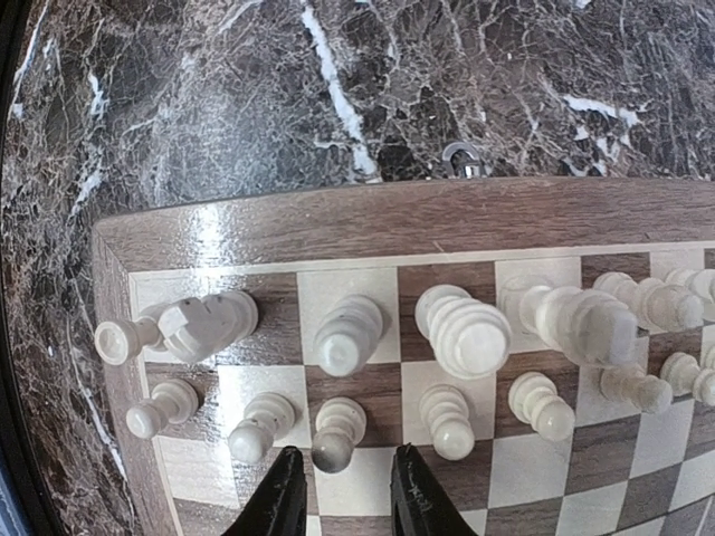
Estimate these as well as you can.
What left-right shift would put the TCP in line with the white pawn seen at [537, 404]? Reply in plain English.
The side-to-side move that centers the gripper on the white pawn seen at [537, 404] is 2.1 inches to the right.
Is the board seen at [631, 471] sitting left or right of the fingertips? Reply in plain English.
To reach the board, the hand has to go right.
Tell me whether the white pawn seen at [537, 404] is above or below the gripper axis in the wrist view, and how far. Reply in plain English.
In the gripper frame, the white pawn seen at [537, 404]'s up/down displacement from the approach line is 0.5 inches up.
Please estimate how far the white pawn seen at [537, 404] lies ahead of the gripper tips along its pointing axis. Reply in plain English.
The fingertips would draw level with the white pawn seen at [537, 404] after a forward move of 0.3 inches.
